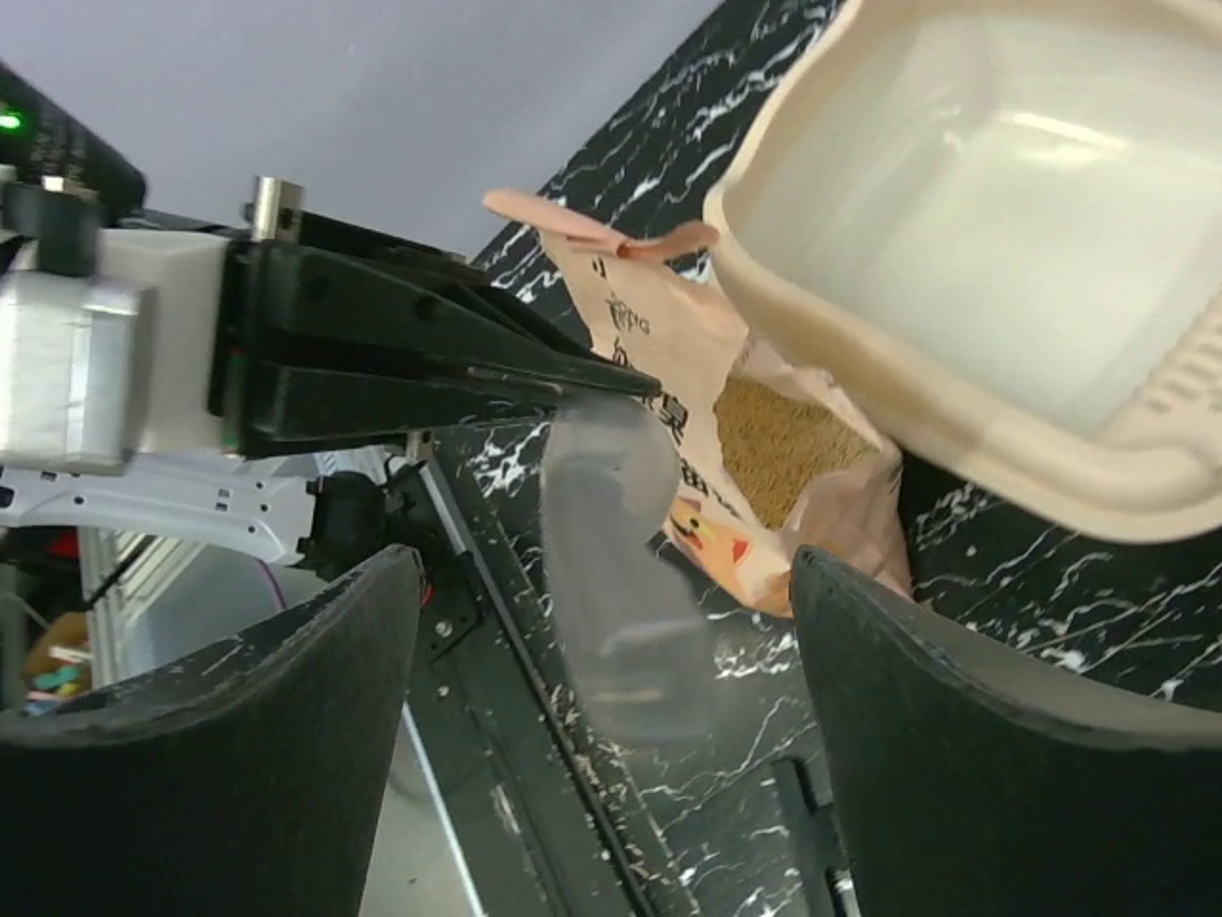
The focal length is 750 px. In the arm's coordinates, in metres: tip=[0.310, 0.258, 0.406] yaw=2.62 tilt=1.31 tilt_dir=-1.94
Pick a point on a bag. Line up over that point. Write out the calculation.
Bag: at (787, 467)
Going straight down, the gripper lands at: (930, 710)
Gap right in the picture ≈ -0.025 m
Gap up in the picture ≈ 0.106 m
Picture right, in the arm's axes = (cos(yaw), sin(yaw)) = (cos(2.62), sin(2.62)) = (-0.867, 0.498)
Picture up, in the arm's axes = (-sin(yaw), cos(yaw)) = (-0.498, -0.867)
Move = gap right × picture right + gap up × picture up = -0.025 × (-0.867, 0.498) + 0.106 × (-0.498, -0.867) = (-0.031, -0.104) m
Target = tip + move = (0.310, 0.258) + (-0.031, -0.104) = (0.279, 0.154) m
Distance to move = √((-0.031)² + (-0.104)²) = 0.109 m
Lined up before the move (within 0.02 m)? 0.109 ≥ 0.02, so no
